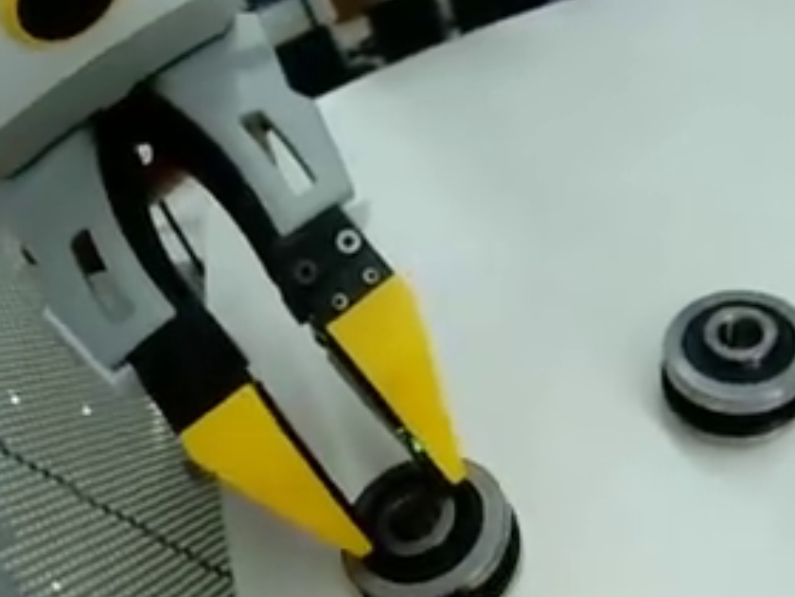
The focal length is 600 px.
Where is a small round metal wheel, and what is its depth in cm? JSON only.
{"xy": [444, 544], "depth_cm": 12.7}
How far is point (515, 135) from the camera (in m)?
0.336
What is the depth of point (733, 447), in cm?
14.3
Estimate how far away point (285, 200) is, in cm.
13.1
